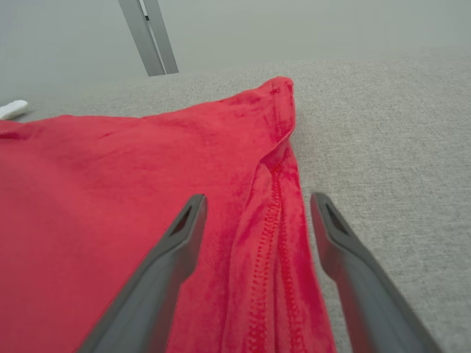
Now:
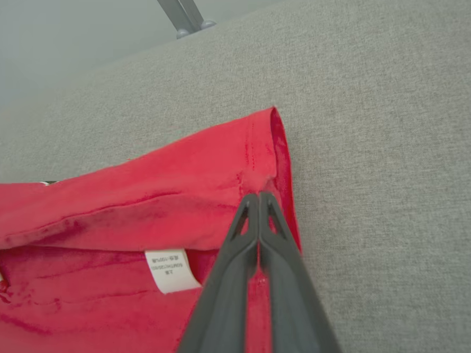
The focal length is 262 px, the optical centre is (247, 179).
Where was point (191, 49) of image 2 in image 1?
[179, 78]
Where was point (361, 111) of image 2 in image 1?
[379, 135]
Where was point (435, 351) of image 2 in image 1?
out of view
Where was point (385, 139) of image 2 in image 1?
[413, 159]
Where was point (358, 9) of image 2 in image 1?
[351, 67]
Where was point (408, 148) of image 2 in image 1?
[441, 168]
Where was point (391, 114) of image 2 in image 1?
[411, 139]
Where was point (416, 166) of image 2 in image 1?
[457, 185]
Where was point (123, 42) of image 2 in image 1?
[91, 84]
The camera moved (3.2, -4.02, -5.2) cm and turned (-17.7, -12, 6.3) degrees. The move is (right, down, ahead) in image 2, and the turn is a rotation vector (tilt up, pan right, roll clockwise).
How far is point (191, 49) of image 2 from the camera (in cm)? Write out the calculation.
Match in image 1: (179, 78)
Lens distortion: small
Without the rotation = (179, 78) rotated by (17.7, 12, -6.3) degrees = (212, -18)
Disparity in y = -18 - 49 = -67 px
Pixels from centre = -18 - 179 = -197 px
Depth = (focal length * move down - pixels from centre * move ahead) / disparity = (262 * (-4.02) - (-197) * (-5.2)) / (-67) = (-1053.24 - 1024.4) / (-67) = -2077.64 / (-67) = 31.0 cm
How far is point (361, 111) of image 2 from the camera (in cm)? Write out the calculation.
Match in image 1: (379, 135)
Lens distortion: small
Without the rotation = (379, 135) rotated by (17.7, 12, -6.3) degrees = (469, 6)
Disparity in x = 469 - 361 = 108 px
Pixels from centre = 469 - 247 = 222 px
Depth = (focal length * move right - pixels from centre * move ahead) / disparity = (262 * 3.2 - 222 * (-5.2)) / 108 = (838.4 - (-1154.4)) / 108 = 1992.8 / 108 = 18.5 cm
